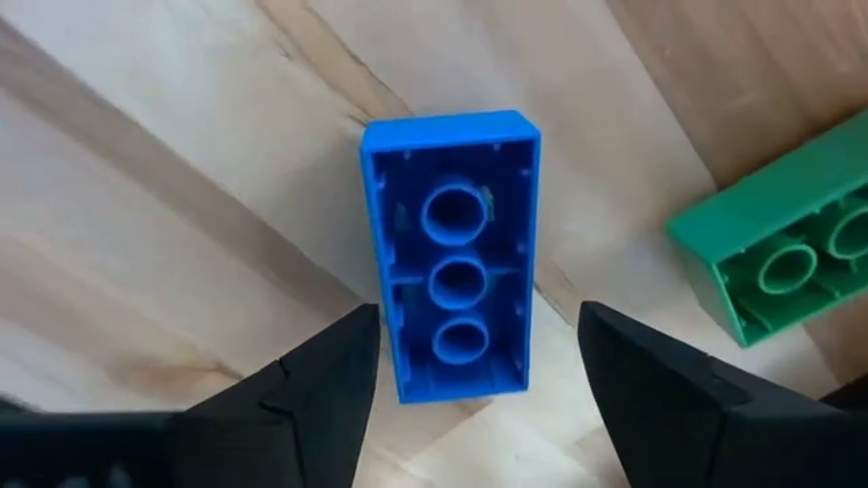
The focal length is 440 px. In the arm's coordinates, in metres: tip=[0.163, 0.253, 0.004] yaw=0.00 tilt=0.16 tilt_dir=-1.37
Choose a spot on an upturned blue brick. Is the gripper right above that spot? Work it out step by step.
Upturned blue brick: at (452, 255)
Where the gripper would land: (485, 319)
Gap right in the picture ≈ -0.009 m
Gap up in the picture ≈ 0.023 m
Picture right, in the arm's axes = (cos(yaw), sin(yaw)) = (cos(0.00), sin(0.00)) = (1.000, 0.000)
Picture up, in the arm's axes = (-sin(yaw), cos(yaw)) = (0.000, 1.000)
Move = gap right × picture right + gap up × picture up = -0.009 × (1.000, 0.000) + 0.023 × (0.000, 1.000) = (-0.009, 0.023) m
New position = tip + move = (0.163, 0.253) + (-0.009, 0.023) = (0.154, 0.276) m
Length of the move = √((-0.009)² + 0.023²) = 0.025 m
Lined up (within 0.02 m)? 0.025 ≥ 0.02, so no
